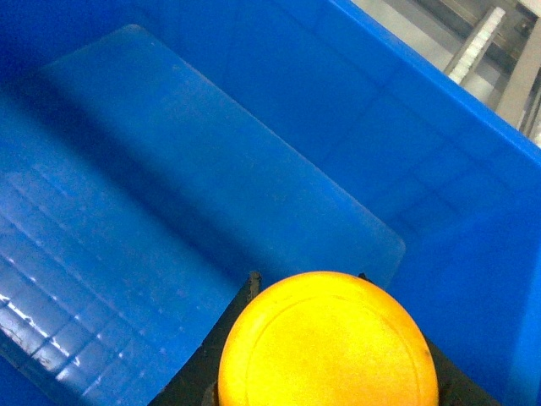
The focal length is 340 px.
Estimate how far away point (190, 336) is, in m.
0.28
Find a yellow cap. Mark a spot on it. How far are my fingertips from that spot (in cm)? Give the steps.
Where the fingertips would meet: pixel (306, 289), depth ≈ 10.1 cm
Yellow cap: pixel (330, 342), depth ≈ 6.5 cm
Forward = object depth - fingertip depth = 6.5 - 10.1 = -3.6 cm
Right of the fingertips ≈ 0.1 cm
Down from the fingertips ≈ 0.2 cm
Straight-line distance = √(forward² + right² + down²) = √((-3.6)² + 0.1² + 0.2²) = 3.6 cm
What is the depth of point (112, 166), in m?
0.31
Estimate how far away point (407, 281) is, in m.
0.31
